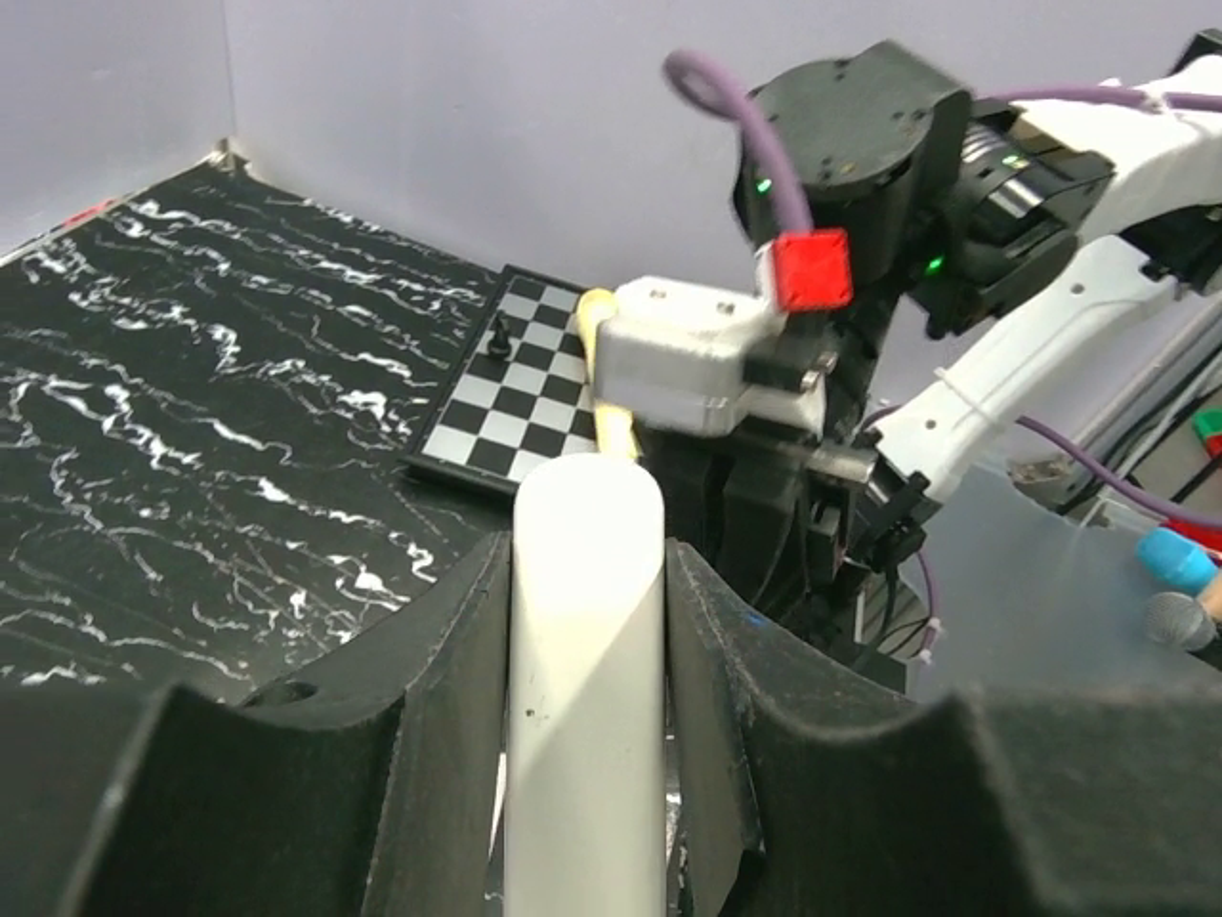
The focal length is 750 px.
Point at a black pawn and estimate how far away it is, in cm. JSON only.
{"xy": [503, 344], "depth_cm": 70.3}
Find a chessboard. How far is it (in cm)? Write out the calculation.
Location: (510, 411)
Edges: (460, 361), (595, 434)
Apparent size = sqrt((595 - 460)^2 + (434 - 361)^2) = 153 px
Real size ≈ 14.2 cm
Depth = focal length * real size / apparent size = 750 * 14.2 / 153 = 69.6 cm
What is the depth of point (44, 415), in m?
0.565
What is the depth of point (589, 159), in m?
0.758
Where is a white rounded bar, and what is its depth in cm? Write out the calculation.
Location: (583, 791)
Edges: (510, 685), (663, 685)
Apparent size = 663 - 510 = 153 px
Real size ≈ 2.6 cm
Depth = focal length * real size / apparent size = 750 * 2.6 / 153 = 12.7 cm
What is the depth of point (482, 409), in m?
0.652
